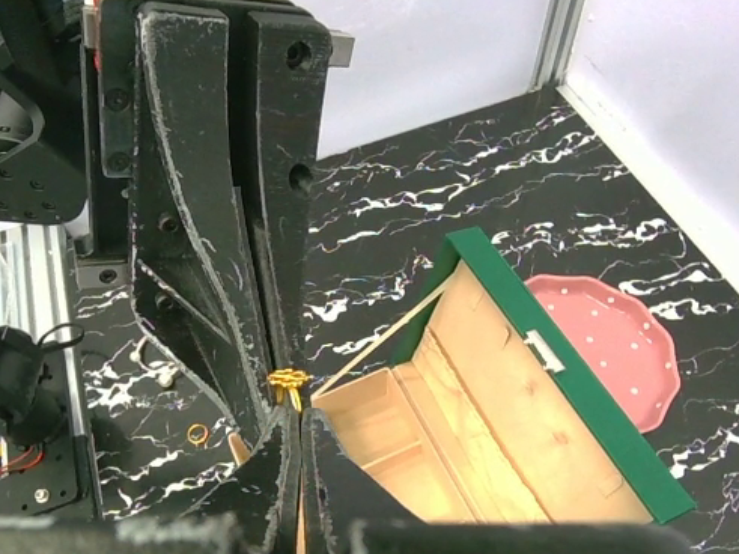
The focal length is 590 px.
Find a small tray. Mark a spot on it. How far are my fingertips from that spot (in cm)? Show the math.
Where the fingertips would meet: at (299, 419), depth ~ 14.9 cm
Small tray: at (610, 327), depth ~ 61.1 cm
Forward = object depth - fingertip depth = 61.1 - 14.9 = 46.2 cm
Right of the fingertips ~ 31.8 cm
Down from the fingertips ~ -3.5 cm
Straight-line distance = sqrt(forward**2 + right**2 + down**2) = sqrt(46.2**2 + 31.8**2 + (-3.5)**2) = 56.2 cm
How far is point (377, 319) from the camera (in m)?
0.660
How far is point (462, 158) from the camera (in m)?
0.769
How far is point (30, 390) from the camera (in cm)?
55.3
